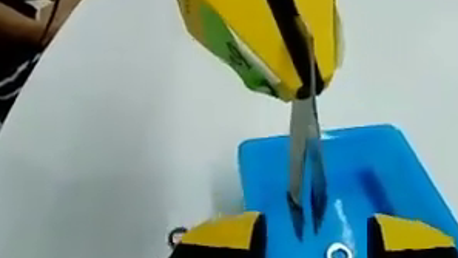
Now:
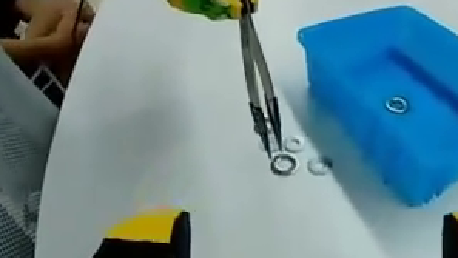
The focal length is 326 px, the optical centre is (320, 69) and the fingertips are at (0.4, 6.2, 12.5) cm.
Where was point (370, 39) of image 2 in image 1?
[344, 155]
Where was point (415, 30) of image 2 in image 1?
[393, 157]
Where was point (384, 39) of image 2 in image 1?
[360, 158]
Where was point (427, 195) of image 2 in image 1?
out of view
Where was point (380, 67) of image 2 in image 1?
[344, 192]
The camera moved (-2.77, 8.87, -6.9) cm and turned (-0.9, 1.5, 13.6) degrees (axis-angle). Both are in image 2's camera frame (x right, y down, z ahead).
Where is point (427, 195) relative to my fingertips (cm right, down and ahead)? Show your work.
In image 1: out of view, so can't triangulate
Depth by eye ~ 17.9 cm
Right of the camera ~ 6.5 cm
Down from the camera ~ 7.6 cm
From the fingertips = (right, down, depth) - fingertips = (6.5, 7.6, 17.9) - (0.4, 6.2, 12.5) = (6.1, 1.4, 5.4) cm
Between the fingers? no
